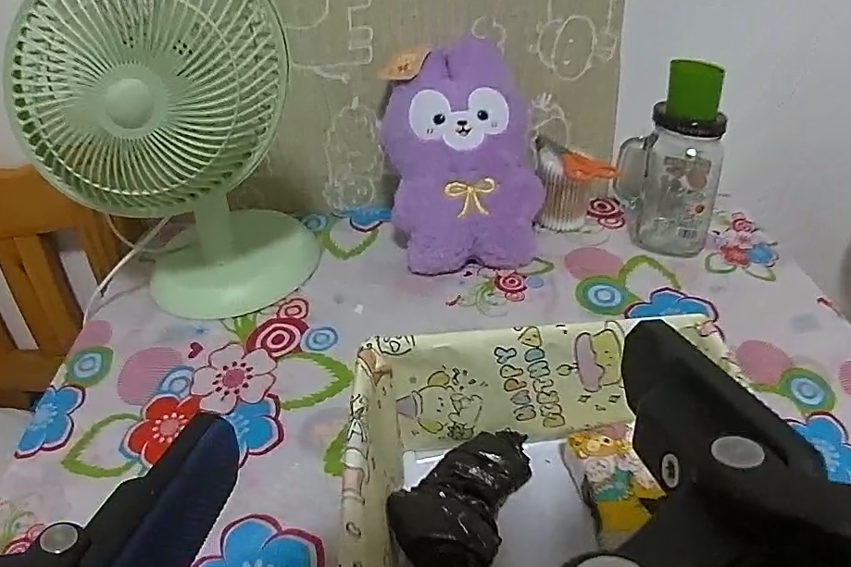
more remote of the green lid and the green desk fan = green lid
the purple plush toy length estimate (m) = 0.214
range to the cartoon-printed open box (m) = 0.251
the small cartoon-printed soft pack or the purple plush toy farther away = purple plush toy
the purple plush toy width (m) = 0.128
